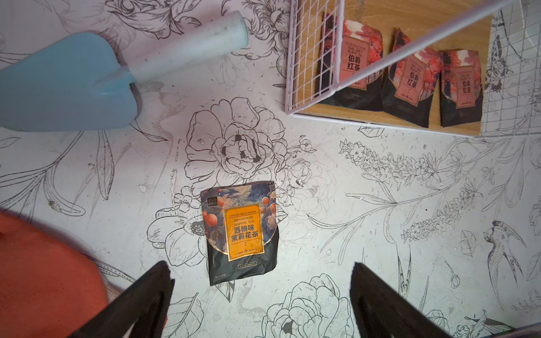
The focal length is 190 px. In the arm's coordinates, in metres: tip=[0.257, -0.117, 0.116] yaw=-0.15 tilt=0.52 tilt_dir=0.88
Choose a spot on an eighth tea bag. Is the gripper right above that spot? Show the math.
Eighth tea bag: pixel (461, 96)
Where the gripper would land: (234, 217)
Gap right in the picture ≈ 0.294 m
Gap up in the picture ≈ 0.128 m
Picture right, in the arm's axes = (cos(yaw), sin(yaw)) = (cos(-0.15), sin(-0.15)) = (0.989, -0.149)
Picture up, in the arm's axes = (-sin(yaw), cos(yaw)) = (0.149, 0.989)
Move = gap right × picture right + gap up × picture up = 0.294 × (0.989, -0.149) + 0.128 × (0.149, 0.989) = (0.310, 0.083) m
New position = tip + move = (0.257, -0.117) + (0.310, 0.083) = (0.567, -0.034) m
Distance to move = √(0.310² + 0.083²) = 0.321 m
Lined up (within 0.02 m)? 0.321 ≥ 0.02, so no
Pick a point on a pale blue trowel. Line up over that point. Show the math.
Pale blue trowel: pixel (64, 89)
Where the gripper would land: (234, 217)
Gap right in the picture ≈ -0.135 m
Gap up in the picture ≈ 0.107 m
Picture right, in the arm's axes = (cos(yaw), sin(yaw)) = (cos(-0.15), sin(-0.15)) = (0.989, -0.149)
Picture up, in the arm's axes = (-sin(yaw), cos(yaw)) = (0.149, 0.989)
Move = gap right × picture right + gap up × picture up = -0.135 × (0.989, -0.149) + 0.107 × (0.149, 0.989) = (-0.118, 0.126) m
New position = tip + move = (0.257, -0.117) + (-0.118, 0.126) = (0.139, 0.009) m
Distance to move = √((-0.118)² + 0.126²) = 0.173 m
Lined up before the move (within 0.02 m)? 0.173 ≥ 0.02, so no
